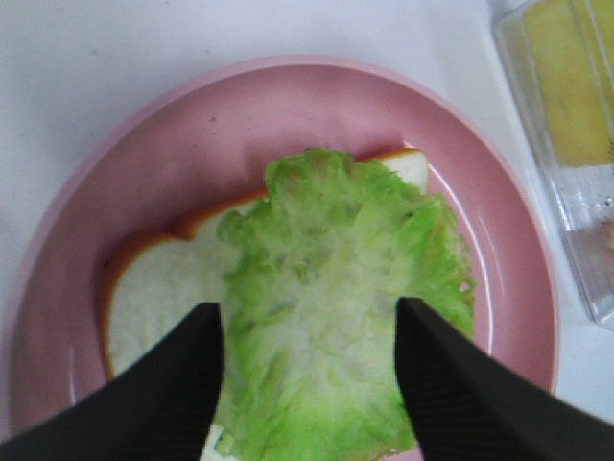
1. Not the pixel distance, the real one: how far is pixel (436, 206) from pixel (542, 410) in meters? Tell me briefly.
~0.115 meters
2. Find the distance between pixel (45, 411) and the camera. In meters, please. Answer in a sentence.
It's about 0.140 meters away.
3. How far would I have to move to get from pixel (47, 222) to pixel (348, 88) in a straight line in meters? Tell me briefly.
Around 0.109 meters.
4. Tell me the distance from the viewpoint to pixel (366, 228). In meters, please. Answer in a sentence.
It's about 0.171 meters away.
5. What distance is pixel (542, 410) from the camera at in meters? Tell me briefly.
Around 0.070 meters.
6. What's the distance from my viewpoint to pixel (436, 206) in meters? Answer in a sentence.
It's roughly 0.180 meters from the lens.
